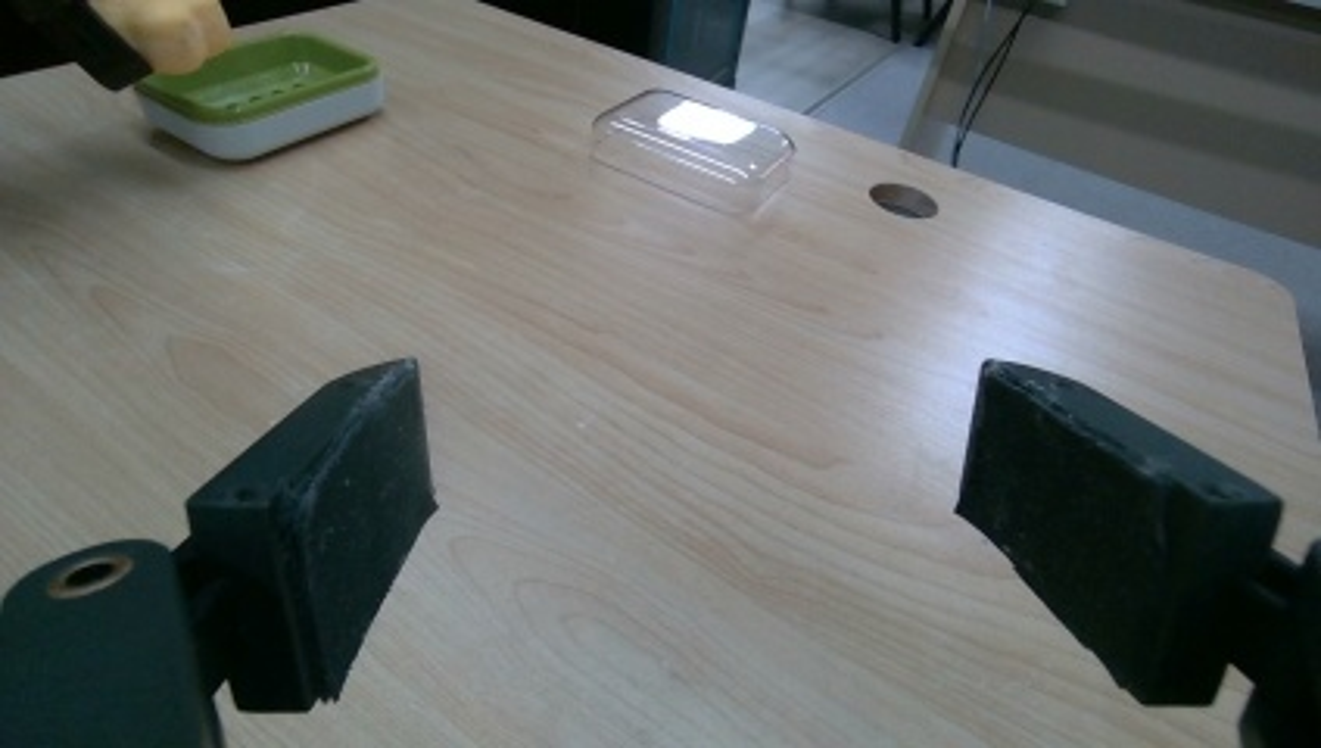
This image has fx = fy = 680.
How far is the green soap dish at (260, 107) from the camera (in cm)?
42.3
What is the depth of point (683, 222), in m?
0.427
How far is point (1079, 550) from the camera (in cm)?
7.8
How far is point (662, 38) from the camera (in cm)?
135.2
